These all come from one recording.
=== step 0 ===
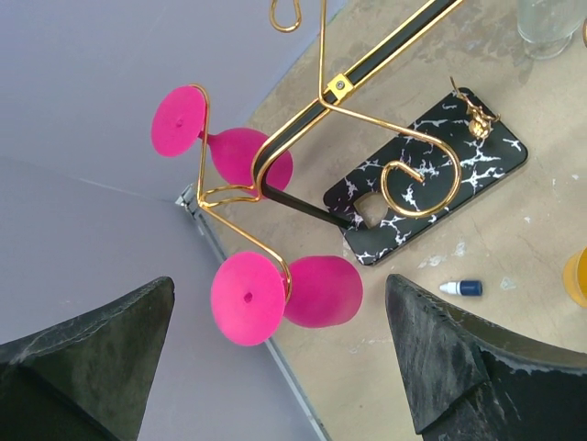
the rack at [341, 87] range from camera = 11.2 in
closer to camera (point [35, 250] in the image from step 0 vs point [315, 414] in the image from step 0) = Point [35, 250] in the image from step 0
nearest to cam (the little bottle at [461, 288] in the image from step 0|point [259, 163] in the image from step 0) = Point [259, 163] in the image from step 0
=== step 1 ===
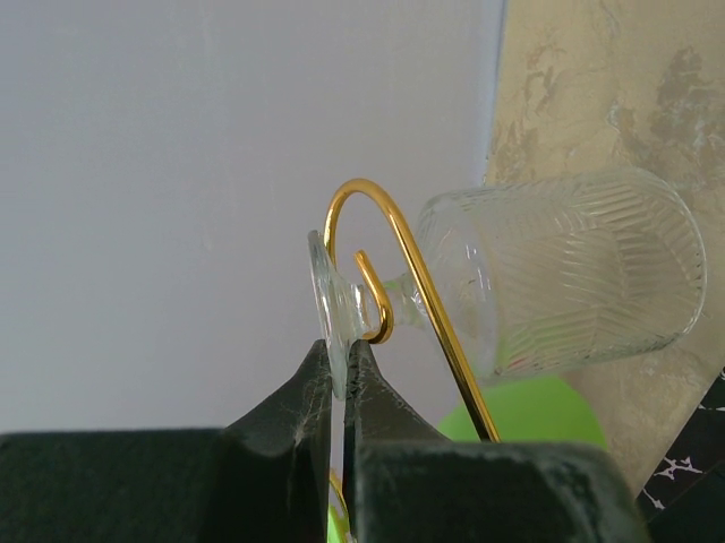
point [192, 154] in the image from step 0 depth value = 29.1 in
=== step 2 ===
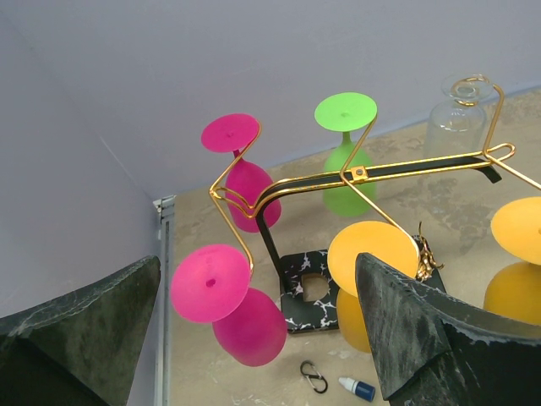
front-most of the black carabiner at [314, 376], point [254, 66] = The black carabiner at [314, 376]
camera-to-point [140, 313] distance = 4.9 in
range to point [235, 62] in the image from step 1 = 14.8 in
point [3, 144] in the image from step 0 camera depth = 20.6 in
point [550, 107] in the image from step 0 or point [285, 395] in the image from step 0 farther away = Point [285, 395] in the image from step 0
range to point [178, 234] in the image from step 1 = 16.1 in
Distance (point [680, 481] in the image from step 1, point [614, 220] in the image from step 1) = 12.0 in
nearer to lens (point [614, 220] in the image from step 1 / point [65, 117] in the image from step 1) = Point [614, 220] in the image from step 1
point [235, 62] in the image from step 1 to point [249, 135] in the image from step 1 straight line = 2.4 in
